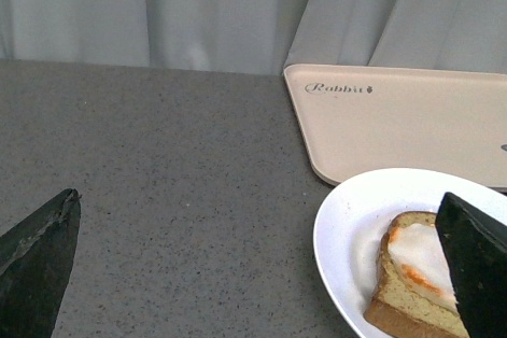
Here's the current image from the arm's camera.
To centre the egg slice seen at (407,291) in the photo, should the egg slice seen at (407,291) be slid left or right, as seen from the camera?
left
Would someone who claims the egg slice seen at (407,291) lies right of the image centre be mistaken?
no
